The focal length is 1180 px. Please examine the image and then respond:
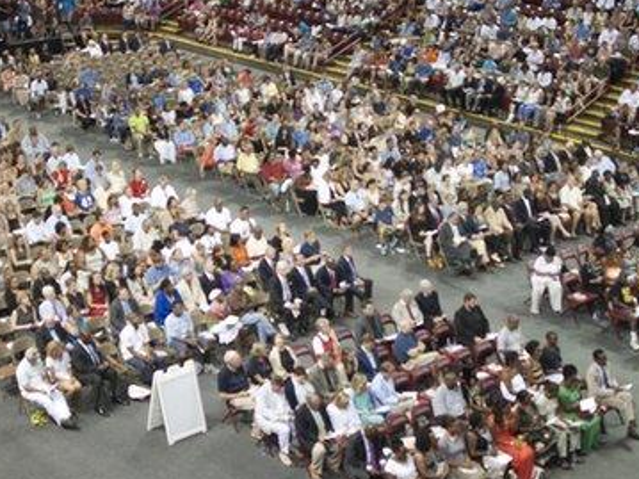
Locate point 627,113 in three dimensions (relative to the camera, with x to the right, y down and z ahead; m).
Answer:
(6.27, -2.58, 24.15)

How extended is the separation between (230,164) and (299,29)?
10335mm

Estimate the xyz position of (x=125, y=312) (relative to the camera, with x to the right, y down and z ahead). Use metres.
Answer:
(-2.50, 0.94, 15.19)

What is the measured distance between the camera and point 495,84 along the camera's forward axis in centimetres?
2606

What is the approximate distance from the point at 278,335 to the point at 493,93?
44.4 feet

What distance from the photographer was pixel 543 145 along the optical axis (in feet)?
70.5

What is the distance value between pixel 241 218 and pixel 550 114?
27.5ft

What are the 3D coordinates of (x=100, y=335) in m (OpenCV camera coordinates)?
(-2.85, 1.25, 15.35)

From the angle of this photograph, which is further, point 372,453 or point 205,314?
point 205,314

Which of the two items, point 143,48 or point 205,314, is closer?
point 205,314

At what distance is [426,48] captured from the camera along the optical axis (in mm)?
28513

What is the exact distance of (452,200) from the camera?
1955cm

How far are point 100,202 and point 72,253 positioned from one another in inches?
109

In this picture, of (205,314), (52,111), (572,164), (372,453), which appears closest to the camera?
(372,453)

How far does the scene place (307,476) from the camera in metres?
12.8

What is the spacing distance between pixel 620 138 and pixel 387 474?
45.6ft

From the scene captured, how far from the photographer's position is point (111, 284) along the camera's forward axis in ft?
52.1

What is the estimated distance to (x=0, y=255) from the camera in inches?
721

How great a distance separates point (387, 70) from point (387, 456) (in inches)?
685

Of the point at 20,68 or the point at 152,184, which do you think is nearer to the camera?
the point at 152,184

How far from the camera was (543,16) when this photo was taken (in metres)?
29.0

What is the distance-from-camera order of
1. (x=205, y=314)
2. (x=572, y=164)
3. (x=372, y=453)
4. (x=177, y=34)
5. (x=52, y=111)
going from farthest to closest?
(x=177, y=34), (x=52, y=111), (x=572, y=164), (x=205, y=314), (x=372, y=453)

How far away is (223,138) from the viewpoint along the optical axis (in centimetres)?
2271
